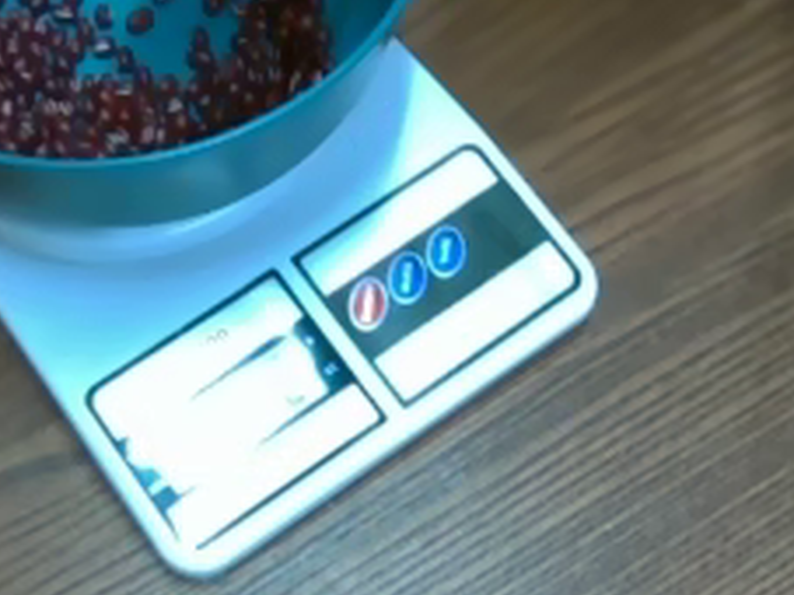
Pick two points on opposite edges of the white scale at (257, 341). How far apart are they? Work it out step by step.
Real size ≈ 15.0 cm
Opposite edges: (39, 371), (448, 96)
Size in the image = √((448 - 39)² + (371 - 96)²) = 493 px
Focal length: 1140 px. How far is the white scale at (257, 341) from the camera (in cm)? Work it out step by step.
Depth = focal length · real size / size in the image = 1140 · 15.0 / 493 = 34.7 cm
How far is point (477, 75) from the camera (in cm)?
37.9
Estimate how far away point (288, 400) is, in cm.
32.4
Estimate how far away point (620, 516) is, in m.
0.324
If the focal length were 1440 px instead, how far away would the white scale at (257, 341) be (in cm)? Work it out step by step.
Depth = focal length · real size / size in the image = 1440 · 15.0 / 493 = 43.8 cm
